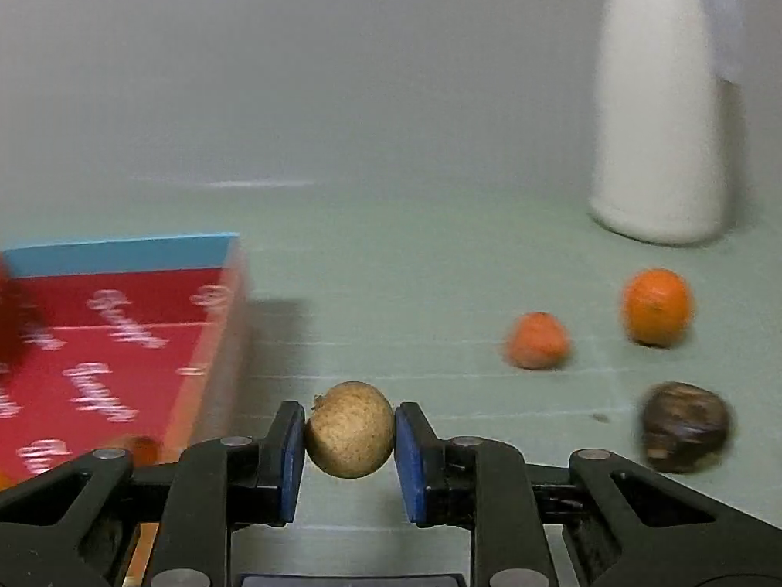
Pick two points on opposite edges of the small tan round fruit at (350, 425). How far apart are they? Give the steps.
Actual span ≈ 2.5 cm
Edges: (350, 381), (350, 479)
Span in pixels = 479 - 381 = 98 px
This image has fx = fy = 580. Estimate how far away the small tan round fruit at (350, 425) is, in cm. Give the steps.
Depth = focal length · actual span / span in pixels = 580 · 2.5 / 98 = 14.8 cm
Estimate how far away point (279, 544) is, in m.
0.197
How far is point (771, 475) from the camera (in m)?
0.193
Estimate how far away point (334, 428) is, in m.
0.137
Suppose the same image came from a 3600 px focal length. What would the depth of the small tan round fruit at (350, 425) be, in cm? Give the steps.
Depth = focal length · actual span / span in pixels = 3600 · 2.5 / 98 = 91.8 cm
